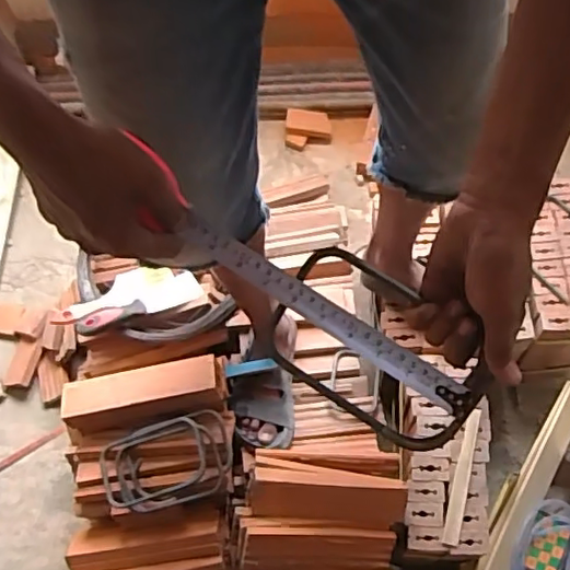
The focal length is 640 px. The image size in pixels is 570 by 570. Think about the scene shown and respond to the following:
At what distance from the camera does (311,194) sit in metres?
1.563

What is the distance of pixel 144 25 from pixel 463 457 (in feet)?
2.593

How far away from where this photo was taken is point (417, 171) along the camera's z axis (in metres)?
0.795

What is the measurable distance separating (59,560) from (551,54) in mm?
1194

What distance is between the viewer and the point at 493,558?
103.3 cm

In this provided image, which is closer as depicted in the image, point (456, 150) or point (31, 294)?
point (456, 150)

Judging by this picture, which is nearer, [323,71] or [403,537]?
[403,537]

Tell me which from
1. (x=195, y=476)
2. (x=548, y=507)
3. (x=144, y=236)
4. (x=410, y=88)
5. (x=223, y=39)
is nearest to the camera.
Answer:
(x=144, y=236)

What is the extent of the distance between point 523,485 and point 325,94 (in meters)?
1.071

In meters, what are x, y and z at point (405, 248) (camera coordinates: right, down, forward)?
(0.201, -0.056, 1.064)

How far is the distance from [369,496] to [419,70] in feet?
2.028

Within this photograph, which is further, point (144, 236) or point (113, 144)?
point (144, 236)

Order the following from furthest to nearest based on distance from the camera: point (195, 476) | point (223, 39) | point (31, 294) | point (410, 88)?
point (31, 294), point (195, 476), point (410, 88), point (223, 39)

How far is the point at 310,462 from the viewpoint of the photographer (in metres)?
1.008

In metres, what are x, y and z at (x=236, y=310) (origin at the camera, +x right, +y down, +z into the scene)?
(-0.075, 0.045, 1.059)

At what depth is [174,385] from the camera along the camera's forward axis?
971mm

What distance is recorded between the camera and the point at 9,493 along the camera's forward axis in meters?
1.257

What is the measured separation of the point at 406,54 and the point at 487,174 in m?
0.278

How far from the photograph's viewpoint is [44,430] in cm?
134.4

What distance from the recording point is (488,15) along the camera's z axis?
61.0 centimetres

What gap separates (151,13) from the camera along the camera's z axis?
1.822ft

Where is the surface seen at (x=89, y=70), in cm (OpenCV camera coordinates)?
(-16.2, -17.6, 59.6)

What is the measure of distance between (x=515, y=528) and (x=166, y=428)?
64.0 centimetres
